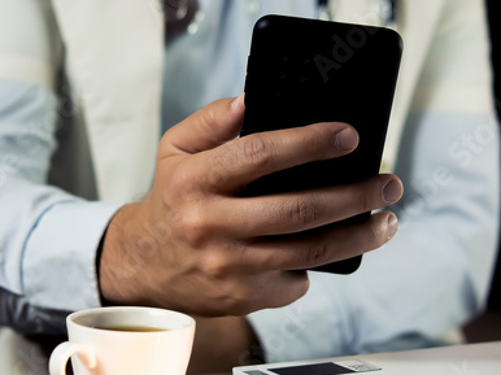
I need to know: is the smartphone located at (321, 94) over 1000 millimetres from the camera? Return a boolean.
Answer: false
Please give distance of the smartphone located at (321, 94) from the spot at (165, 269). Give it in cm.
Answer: 16.5 centimetres
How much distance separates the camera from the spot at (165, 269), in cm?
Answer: 63.3 centimetres
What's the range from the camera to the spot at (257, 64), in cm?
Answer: 54.9 centimetres
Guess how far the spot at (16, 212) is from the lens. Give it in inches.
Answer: 32.4 inches
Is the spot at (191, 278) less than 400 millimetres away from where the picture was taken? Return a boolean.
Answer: false
